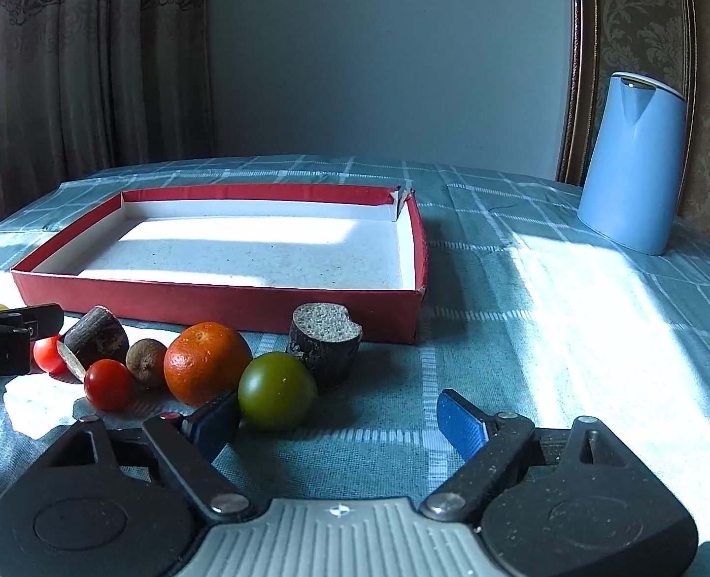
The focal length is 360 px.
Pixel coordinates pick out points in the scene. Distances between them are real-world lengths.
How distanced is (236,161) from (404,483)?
623 millimetres

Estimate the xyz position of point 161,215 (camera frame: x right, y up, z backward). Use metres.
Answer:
(-0.214, 0.084, -0.365)

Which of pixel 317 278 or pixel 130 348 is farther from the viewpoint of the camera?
pixel 317 278

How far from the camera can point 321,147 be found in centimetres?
119.0

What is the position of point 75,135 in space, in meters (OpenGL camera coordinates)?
(-0.733, 0.423, -0.710)

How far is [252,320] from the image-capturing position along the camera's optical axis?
204 mm

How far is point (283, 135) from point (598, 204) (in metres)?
1.069

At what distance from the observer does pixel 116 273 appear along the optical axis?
262mm

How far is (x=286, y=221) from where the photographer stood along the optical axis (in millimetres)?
351

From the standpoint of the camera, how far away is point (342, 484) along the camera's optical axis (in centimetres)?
12.7

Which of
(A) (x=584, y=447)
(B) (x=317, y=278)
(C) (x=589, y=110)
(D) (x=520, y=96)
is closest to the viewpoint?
(A) (x=584, y=447)

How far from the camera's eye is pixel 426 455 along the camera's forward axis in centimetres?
13.9

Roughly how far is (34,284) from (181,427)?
0.740 feet

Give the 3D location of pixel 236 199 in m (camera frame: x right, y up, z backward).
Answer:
(-0.121, 0.093, -0.360)

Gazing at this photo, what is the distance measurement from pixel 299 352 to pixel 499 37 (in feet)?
3.593

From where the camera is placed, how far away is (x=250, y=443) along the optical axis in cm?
14.1

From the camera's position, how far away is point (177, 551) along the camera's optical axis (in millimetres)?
40

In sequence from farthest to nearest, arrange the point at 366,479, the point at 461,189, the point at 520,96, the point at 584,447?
1. the point at 520,96
2. the point at 461,189
3. the point at 366,479
4. the point at 584,447

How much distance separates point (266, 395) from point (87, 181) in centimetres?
66.3

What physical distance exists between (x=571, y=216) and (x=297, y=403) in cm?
48.3

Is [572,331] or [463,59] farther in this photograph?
[463,59]

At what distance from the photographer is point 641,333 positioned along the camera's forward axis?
0.219m

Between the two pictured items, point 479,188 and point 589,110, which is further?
point 589,110
